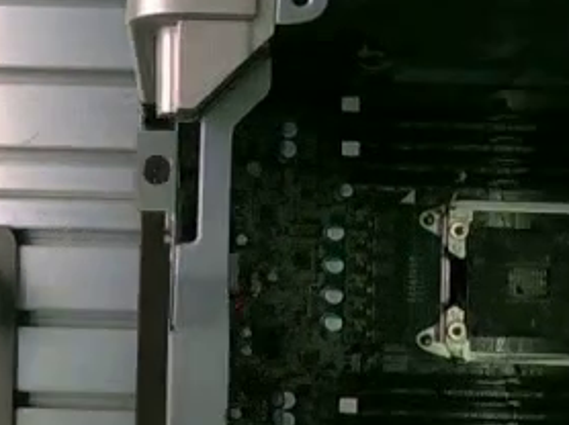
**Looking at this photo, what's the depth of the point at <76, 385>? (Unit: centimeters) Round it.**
around 38 cm

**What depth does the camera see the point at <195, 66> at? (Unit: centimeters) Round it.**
around 23 cm

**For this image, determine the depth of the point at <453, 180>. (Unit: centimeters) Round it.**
around 39 cm

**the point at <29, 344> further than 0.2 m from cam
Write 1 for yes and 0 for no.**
1

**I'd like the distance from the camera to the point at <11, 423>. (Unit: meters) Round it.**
around 0.37 m

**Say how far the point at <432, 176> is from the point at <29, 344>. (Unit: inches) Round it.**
around 8 in

